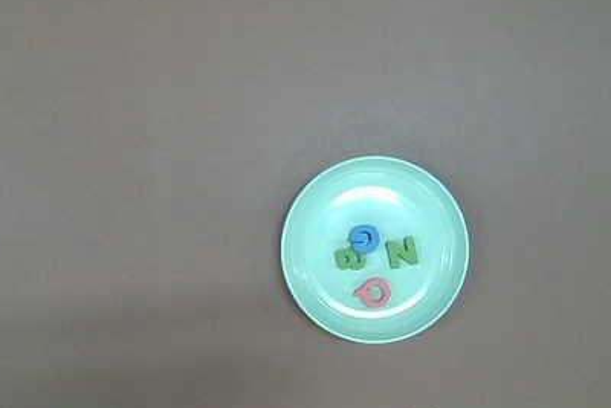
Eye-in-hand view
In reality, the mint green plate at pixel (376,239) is 19.7 cm wide.
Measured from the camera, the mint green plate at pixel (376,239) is 64.2 cm away.
